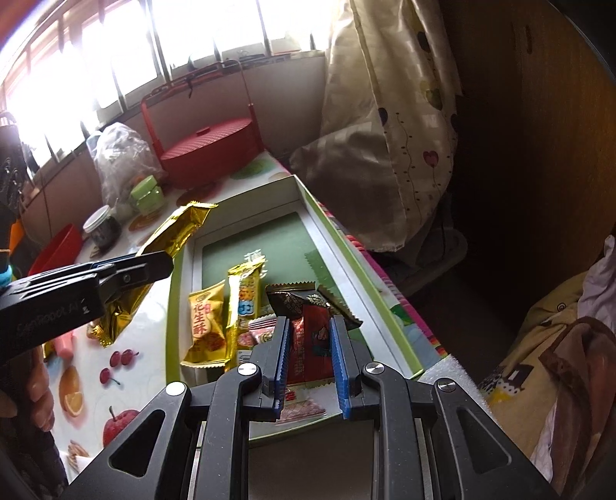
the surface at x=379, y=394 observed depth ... 6.7cm
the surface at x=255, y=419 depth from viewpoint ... 6.5cm
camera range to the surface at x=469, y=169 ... 56.5cm
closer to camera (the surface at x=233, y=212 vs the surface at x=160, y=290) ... the surface at x=160, y=290
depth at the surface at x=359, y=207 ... 55.1cm
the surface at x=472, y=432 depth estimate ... 4.4cm
